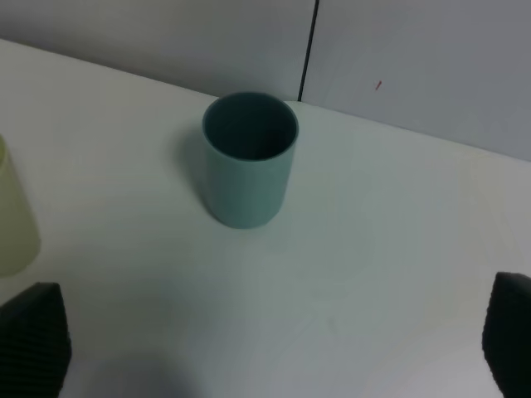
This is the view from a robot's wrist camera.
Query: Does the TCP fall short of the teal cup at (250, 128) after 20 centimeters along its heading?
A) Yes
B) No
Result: A
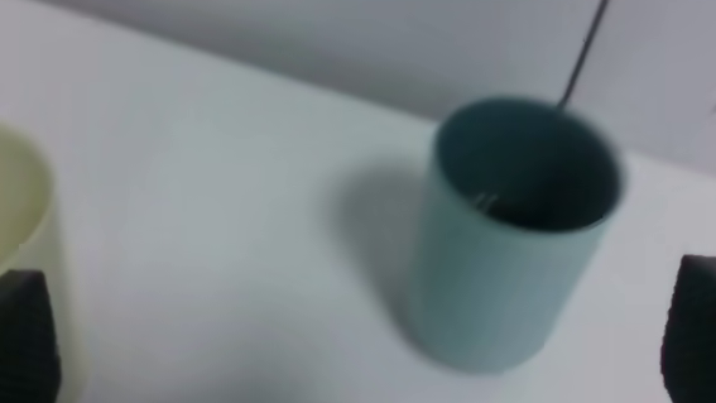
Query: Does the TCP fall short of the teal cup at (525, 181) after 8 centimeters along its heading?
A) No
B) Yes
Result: B
